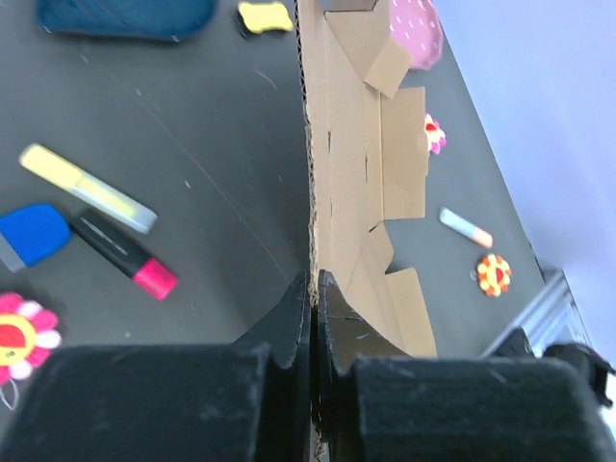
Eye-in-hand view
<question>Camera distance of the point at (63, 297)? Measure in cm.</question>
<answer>The camera is 32.4 centimetres from the point at (63, 297).</answer>
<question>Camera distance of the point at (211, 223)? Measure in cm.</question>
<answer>The camera is 40.7 centimetres from the point at (211, 223).</answer>
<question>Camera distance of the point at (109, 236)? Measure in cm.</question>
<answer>The camera is 34.0 centimetres from the point at (109, 236).</answer>
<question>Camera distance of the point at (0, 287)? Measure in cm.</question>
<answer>The camera is 30.4 centimetres from the point at (0, 287).</answer>
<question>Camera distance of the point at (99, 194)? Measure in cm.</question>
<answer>The camera is 34.2 centimetres from the point at (99, 194).</answer>
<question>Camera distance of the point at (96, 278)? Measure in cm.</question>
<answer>The camera is 34.1 centimetres from the point at (96, 278).</answer>
